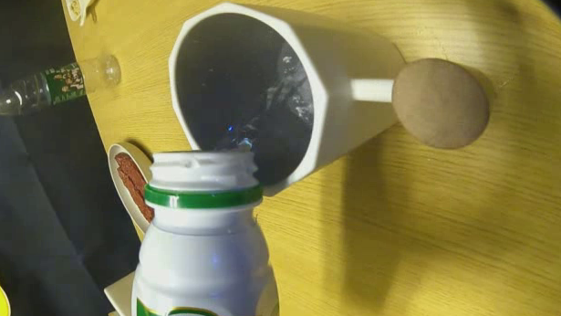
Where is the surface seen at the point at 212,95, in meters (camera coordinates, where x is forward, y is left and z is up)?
(0.132, 0.029, 0.034)

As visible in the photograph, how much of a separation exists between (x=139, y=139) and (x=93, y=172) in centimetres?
32.2

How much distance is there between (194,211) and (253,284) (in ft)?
0.107

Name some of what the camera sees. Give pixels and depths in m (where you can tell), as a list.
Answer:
- white cup (275, 95)
- round brown coaster (440, 103)
- wooden table (439, 255): 0.163 m
- white juice bottle (204, 300): 0.075 m
- clear plastic bottle (47, 89)

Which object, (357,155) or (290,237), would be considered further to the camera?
(290,237)

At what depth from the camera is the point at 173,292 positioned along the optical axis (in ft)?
0.243

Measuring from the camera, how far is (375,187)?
0.609 ft

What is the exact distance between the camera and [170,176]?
0.083 meters

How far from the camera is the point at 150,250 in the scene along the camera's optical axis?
81 mm

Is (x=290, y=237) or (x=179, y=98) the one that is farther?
(x=290, y=237)

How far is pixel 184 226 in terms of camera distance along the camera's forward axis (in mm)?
81

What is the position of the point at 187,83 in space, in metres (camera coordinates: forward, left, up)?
(0.128, 0.039, 0.040)

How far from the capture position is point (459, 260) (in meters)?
0.153

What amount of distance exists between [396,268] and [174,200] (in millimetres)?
173

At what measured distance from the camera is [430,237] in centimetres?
16.6

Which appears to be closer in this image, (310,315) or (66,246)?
(310,315)

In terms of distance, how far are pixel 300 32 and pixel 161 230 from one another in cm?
7.9

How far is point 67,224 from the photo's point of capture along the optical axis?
0.578m
